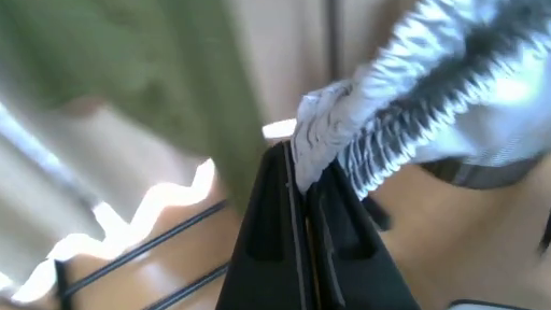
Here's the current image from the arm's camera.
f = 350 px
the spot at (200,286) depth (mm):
806
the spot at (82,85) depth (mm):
570
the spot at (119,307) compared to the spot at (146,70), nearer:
spot at (146,70)
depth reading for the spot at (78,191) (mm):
770
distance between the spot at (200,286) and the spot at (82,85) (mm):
500
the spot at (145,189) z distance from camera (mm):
904
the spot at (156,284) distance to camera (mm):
822
